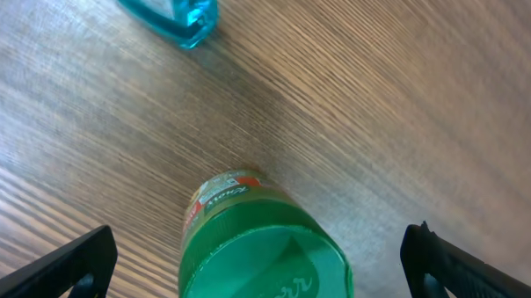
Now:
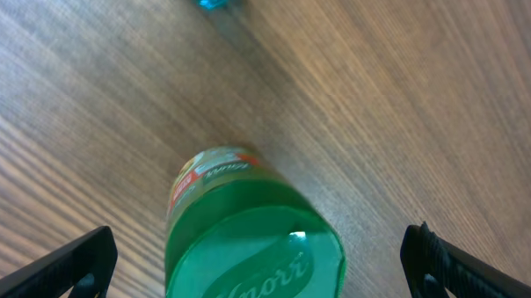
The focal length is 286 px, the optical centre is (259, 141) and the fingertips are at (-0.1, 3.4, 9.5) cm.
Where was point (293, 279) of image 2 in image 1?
[300, 294]
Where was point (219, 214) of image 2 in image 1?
[221, 239]
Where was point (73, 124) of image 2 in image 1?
[86, 176]
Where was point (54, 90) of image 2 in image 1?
[66, 149]
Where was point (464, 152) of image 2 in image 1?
[477, 134]
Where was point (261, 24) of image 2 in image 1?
[240, 51]
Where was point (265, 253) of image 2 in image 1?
[267, 273]
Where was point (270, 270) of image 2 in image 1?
[275, 288]
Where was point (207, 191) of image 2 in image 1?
[209, 218]
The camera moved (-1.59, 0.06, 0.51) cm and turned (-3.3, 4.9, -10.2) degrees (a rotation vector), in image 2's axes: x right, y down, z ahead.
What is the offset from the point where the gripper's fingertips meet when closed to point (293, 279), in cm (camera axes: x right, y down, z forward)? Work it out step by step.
In image 1: (300, 294)
Lens distortion: small
Corrected for the turn = (300, 294) rotated by (3.3, -4.9, 10.2) degrees = (249, 275)
Parallax in x = 249 − 293 = -44 px
Pixels from centre = 249 − 259 = -10 px
Depth = (focal length × move right − pixels from centre × move ahead) / parallax = (286 × (-1.59) − (-10) × 0.51) / (-44) = (-454.74 − (-5.1)) / (-44) = -449.64 / (-44) = 10.2 cm
Right of the camera = (x − centre x) × depth / focal length = (293 − 259) × 10.2 / 286 = 1.2 cm
Down from the camera = (y − centre y) × depth / focal length = (279 − 141) × 10.2 / 286 = 4.9 cm
From the fingertips = (right, down, depth) − fingertips = (1.2, 4.9, 10.2) − (-0.1, 3.4, 9.5) = (1.3, 1.5, 0.7) cm
Between the fingers? maybe
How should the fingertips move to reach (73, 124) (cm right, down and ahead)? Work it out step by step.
In image 1: (86, 176)
Lens distortion: small
Corrected for the turn = (86, 176) rotated by (3.3, -4.9, 10.2) degrees = (49, 126)
Parallax in x = 49 − 73 = -24 px
Pixels from centre = 49 − 259 = -210 px
Depth = (focal length × move right − pixels from centre × move ahead) / parallax = (286 × (-1.59) − (-210) × 0.51) / (-24) = (-454.74 − (-107.1)) / (-24) = -347.64 / (-24) = 14.5 cm
Right of the camera ≈ -9.6 cm
Down from the camera ≈ -0.9 cm
From the fingertips = (right, down, depth) − fingertips = (-9.6, -0.9, 14.5) − (-0.1, 3.4, 9.5) = (-9.5, -4.3, 5.0) cm
Between the fingers? no
